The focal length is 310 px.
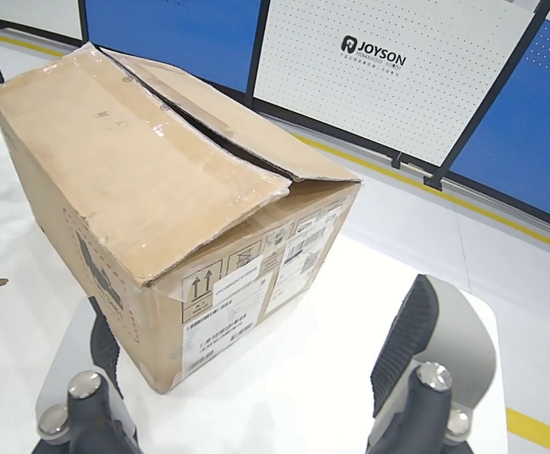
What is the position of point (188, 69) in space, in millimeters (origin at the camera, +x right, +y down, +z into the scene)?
(-694, -1231, 2549)

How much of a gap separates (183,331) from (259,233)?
94 millimetres

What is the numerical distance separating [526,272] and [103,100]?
2.23 m

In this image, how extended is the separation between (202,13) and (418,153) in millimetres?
1821

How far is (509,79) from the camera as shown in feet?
6.23

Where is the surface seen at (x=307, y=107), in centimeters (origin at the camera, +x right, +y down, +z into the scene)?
(23.5, -87.3, 242.2)

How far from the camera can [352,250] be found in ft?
1.59

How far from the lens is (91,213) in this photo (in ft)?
0.66

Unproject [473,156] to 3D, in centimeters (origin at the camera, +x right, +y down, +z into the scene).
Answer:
(137.2, -47.3, 218.6)

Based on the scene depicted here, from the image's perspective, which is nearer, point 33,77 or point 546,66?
point 33,77

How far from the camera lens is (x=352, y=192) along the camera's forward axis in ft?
0.99

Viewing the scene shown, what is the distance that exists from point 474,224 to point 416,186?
448mm

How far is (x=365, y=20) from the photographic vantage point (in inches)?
79.25

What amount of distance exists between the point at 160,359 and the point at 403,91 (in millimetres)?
2343

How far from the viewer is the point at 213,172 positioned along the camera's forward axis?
0.23 m

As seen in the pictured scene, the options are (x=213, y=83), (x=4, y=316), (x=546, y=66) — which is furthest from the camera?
(x=213, y=83)

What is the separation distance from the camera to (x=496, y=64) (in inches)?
74.21

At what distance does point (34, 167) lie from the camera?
0.823 feet

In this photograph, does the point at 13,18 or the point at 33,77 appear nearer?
the point at 33,77

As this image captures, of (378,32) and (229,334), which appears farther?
(378,32)

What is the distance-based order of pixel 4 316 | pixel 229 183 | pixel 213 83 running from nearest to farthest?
pixel 229 183
pixel 4 316
pixel 213 83

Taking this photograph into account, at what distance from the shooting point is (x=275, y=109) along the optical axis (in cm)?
249.4

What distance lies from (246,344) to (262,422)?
3.19 inches
